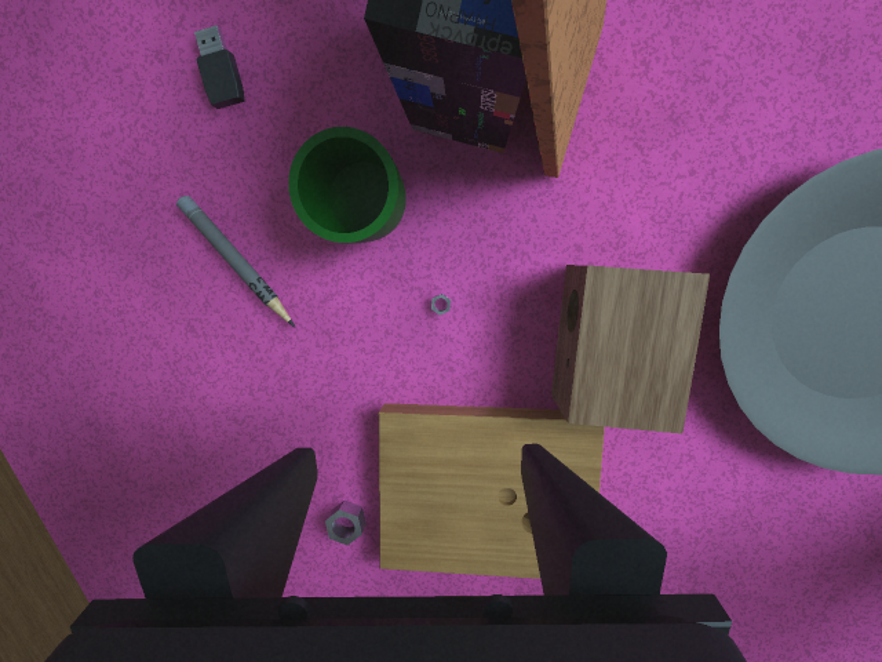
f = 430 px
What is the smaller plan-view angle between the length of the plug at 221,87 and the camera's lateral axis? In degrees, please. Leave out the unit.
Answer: 77
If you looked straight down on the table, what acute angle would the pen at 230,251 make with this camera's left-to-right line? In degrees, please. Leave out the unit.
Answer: 50
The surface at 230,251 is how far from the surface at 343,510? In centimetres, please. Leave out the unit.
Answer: 15.3
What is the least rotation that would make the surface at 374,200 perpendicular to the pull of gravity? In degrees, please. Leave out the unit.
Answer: 0
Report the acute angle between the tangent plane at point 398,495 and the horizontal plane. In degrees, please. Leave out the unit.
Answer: 0
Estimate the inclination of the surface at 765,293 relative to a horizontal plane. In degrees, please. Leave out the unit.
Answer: 27
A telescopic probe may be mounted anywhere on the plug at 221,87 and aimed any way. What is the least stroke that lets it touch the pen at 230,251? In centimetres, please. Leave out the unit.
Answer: 4.6
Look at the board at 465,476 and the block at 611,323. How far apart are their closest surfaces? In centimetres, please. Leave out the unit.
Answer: 0.6
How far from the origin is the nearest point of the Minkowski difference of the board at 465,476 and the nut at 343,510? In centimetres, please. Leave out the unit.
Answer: 1.1
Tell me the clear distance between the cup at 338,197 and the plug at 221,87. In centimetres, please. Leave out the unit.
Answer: 5.5
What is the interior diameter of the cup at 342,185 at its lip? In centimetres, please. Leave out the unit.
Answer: 4.0
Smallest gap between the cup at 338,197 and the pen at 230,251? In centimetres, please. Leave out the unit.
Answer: 4.7
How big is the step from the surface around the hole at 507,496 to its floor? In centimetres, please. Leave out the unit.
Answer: 0.3
